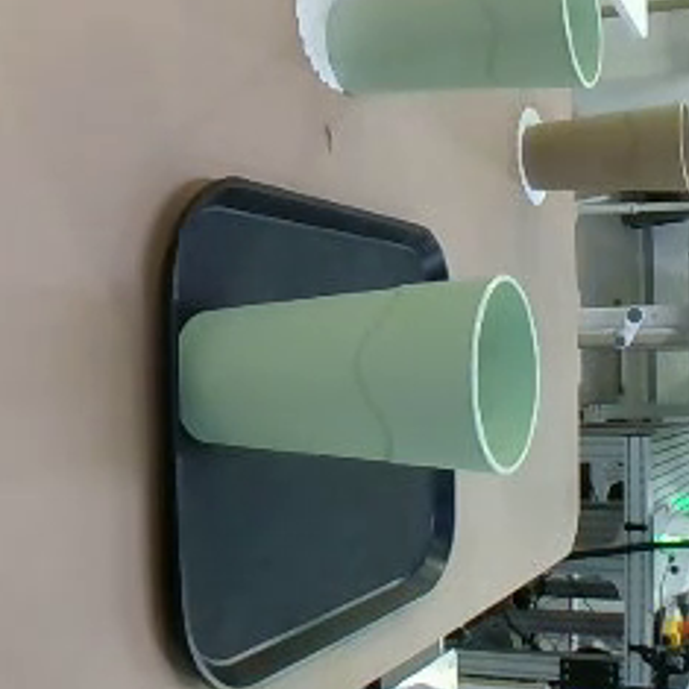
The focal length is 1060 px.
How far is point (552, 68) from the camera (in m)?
0.61
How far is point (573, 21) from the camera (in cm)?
62.7
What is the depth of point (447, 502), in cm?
82.0
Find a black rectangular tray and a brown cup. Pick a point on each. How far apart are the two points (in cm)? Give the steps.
Black rectangular tray: at (300, 546), depth ≈ 61.8 cm
Brown cup: at (631, 150), depth ≈ 96.3 cm
Difference in the image plane ≈ 41.0 cm
Depth difference = 96.3 − 61.8 = 34.5 cm
Distance = √(difference in the image plane² + depth difference²) = √(41.0² + 34.5²) = 53.6 cm
